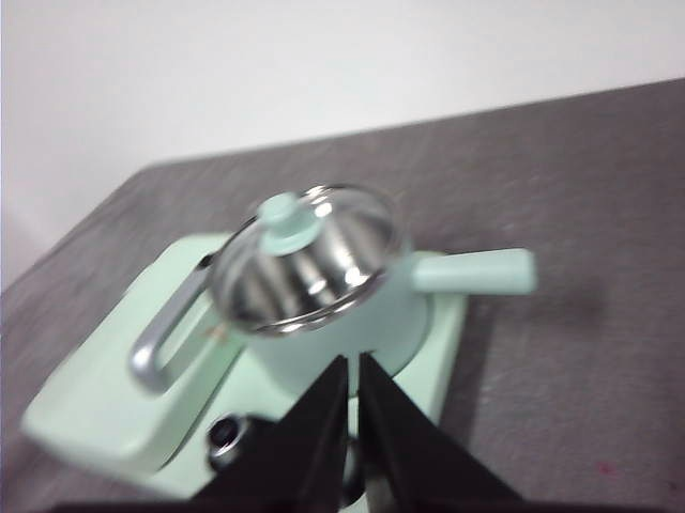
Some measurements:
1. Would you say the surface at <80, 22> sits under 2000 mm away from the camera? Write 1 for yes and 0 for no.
1
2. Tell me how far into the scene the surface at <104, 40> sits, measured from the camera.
883 mm.
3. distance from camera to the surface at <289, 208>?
338 mm.
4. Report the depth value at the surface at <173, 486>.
354 mm.
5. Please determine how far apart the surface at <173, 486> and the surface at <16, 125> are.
1132 mm.
